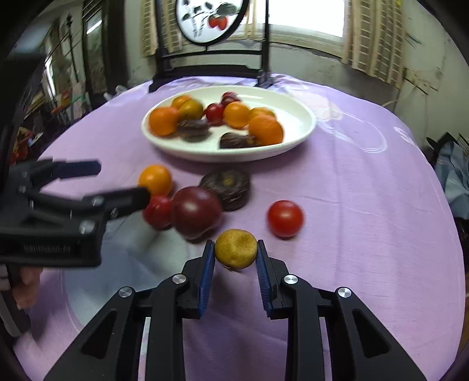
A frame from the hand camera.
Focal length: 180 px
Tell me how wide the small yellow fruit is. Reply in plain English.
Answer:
Around 2.7 centimeters across.
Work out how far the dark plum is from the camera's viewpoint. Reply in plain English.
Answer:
Close to 12.3 centimeters.
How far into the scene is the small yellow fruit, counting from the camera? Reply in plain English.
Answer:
That's 10.7 centimeters.
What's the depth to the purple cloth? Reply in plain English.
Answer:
Depth: 15.6 centimeters.
